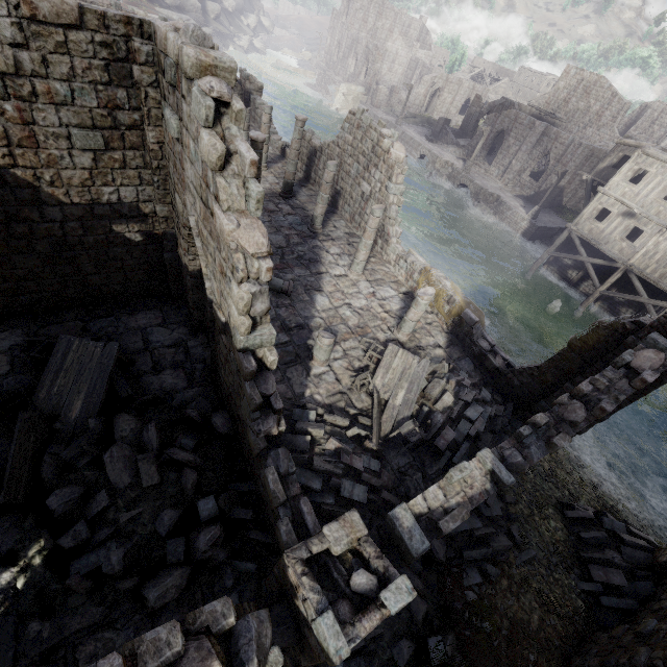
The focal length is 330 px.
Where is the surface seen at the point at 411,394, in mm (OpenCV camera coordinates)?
(2381, 1870, 10227)

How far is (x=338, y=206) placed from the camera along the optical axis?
61.6 ft

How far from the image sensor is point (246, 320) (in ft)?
19.0

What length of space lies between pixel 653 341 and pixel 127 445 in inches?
476

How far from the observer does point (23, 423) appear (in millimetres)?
6727

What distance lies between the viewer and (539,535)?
995 cm

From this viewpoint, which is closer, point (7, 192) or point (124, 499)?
point (124, 499)

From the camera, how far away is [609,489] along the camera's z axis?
13539mm

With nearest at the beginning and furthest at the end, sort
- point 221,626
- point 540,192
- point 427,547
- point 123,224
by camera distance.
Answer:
1. point 221,626
2. point 427,547
3. point 123,224
4. point 540,192

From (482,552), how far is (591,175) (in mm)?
29160

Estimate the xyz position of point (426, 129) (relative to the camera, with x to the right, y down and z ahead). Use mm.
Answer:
(14028, -30642, 50156)

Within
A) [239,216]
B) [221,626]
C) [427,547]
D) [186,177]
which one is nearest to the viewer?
[221,626]

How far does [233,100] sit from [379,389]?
8033mm

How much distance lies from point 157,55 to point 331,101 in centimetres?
6014

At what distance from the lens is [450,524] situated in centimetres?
631

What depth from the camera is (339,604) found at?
15.0ft

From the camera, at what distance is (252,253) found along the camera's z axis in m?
5.42

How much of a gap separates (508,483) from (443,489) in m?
1.44

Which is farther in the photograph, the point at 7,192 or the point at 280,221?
the point at 280,221

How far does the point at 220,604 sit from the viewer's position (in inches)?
132

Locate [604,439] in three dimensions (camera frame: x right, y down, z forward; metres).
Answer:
(13.38, 5.21, 16.44)

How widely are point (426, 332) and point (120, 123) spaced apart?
11.5m

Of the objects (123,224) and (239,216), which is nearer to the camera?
(239,216)
